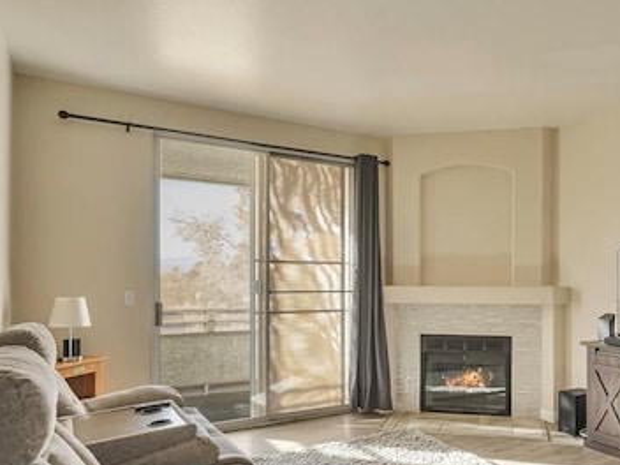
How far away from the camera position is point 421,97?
418cm

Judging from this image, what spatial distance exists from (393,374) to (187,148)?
2.81m

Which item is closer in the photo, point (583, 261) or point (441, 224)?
point (583, 261)

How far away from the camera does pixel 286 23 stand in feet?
10.3

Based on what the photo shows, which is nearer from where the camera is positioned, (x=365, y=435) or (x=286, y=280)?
(x=365, y=435)

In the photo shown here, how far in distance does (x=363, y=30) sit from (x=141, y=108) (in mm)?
2147

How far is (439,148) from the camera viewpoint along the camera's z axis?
201 inches

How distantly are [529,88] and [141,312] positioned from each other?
11.4ft

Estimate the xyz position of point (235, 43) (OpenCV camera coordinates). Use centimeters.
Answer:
(-42, -113, 345)

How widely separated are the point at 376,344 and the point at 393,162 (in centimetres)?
182

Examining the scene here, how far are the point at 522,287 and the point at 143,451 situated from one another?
350cm

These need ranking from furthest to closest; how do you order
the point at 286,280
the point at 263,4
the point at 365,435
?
the point at 286,280, the point at 365,435, the point at 263,4

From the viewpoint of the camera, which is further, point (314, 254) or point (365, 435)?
point (314, 254)

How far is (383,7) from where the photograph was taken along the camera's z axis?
288 cm

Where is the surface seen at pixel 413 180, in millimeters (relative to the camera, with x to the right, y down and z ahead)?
(1044, -510, 5178)

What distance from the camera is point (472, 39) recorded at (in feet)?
10.3

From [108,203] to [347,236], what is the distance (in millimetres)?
2075

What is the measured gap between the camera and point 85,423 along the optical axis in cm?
254

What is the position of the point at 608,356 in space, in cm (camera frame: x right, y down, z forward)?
(222, 92, 349)

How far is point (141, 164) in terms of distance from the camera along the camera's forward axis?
14.8 feet

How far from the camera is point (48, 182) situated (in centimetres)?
424

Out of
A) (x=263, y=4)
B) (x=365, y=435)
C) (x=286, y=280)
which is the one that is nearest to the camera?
(x=263, y=4)

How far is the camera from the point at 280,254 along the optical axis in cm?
493
